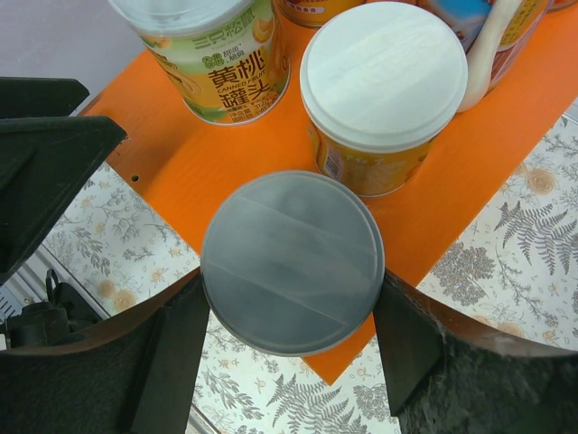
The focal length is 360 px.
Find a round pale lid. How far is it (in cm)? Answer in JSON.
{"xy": [384, 68], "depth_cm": 13.7}
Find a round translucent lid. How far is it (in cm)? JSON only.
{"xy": [293, 261], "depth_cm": 12.4}
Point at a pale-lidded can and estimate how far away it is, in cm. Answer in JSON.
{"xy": [219, 49], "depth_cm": 16.0}
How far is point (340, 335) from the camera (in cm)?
11.8
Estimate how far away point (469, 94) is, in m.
0.172
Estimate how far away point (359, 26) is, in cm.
14.2
